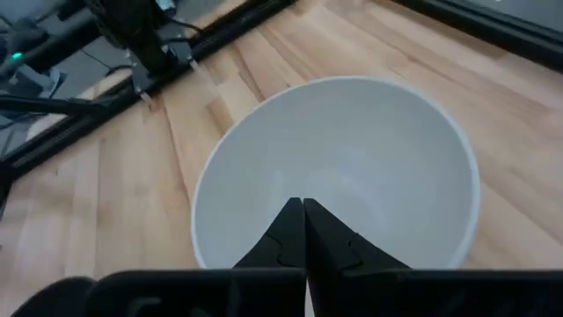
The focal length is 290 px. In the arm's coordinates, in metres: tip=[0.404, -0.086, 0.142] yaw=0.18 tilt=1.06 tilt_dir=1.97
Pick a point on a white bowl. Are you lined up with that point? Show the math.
White bowl: pixel (332, 135)
Going straight down, the gripper lands at: (364, 296)
Error right in the picture ≈ 0.007 m (as if seen from straight overhead; perspective puts the point's pixel left of the landing spot)
Error up in the picture ≈ 0.086 m
Picture right, in the arm's axes = (cos(yaw), sin(yaw)) = (cos(0.18), sin(0.18)) = (0.984, 0.179)
Picture up, in the arm's axes = (-sin(yaw), cos(yaw)) = (-0.179, 0.984)
Move = error right · picture right + error up · picture up = 0.007 · (0.984, 0.179) + 0.086 · (-0.179, 0.984) = (-0.009, 0.086) m
New position = tip + move = (0.404, -0.086) + (-0.009, 0.086) = (0.395, 0.000) m
Length of the move = √((-0.009)² + 0.086²) = 0.086 m
Lined up (within 0.02 m)? 0.086 ≥ 0.02, so no
